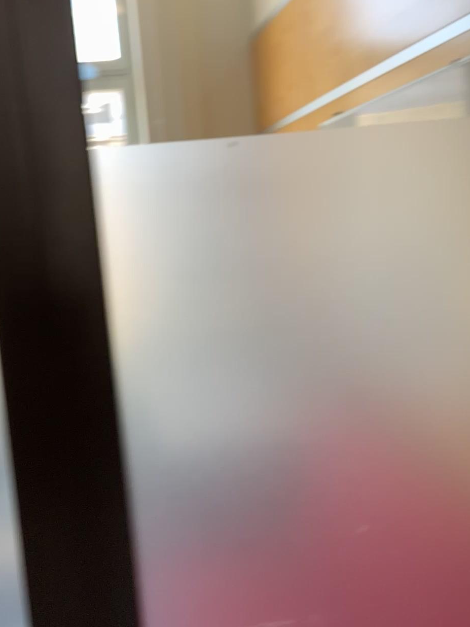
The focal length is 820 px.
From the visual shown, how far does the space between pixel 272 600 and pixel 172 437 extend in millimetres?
287

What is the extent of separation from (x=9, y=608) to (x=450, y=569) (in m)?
0.65

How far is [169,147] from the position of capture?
1112mm

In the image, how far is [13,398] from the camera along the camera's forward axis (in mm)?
1087

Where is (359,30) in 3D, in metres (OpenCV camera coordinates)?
(0.44, -1.02, 3.02)

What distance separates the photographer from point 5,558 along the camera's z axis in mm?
1127

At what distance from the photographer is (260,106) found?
457cm

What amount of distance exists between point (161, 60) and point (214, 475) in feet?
13.2

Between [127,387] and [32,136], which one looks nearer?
[32,136]

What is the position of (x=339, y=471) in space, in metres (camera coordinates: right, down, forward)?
(0.15, 0.23, 1.18)

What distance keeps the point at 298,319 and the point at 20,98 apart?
1.54 ft

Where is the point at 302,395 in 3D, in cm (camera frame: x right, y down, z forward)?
(9, 12, 116)

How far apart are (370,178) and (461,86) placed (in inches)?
51.2

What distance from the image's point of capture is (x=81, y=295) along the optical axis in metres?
1.06

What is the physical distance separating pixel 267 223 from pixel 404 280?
21 cm

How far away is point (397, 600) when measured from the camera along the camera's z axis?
4.00 ft

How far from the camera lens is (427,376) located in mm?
1192

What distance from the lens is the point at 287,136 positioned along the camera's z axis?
1.17 meters

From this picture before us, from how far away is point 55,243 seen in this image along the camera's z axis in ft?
3.48
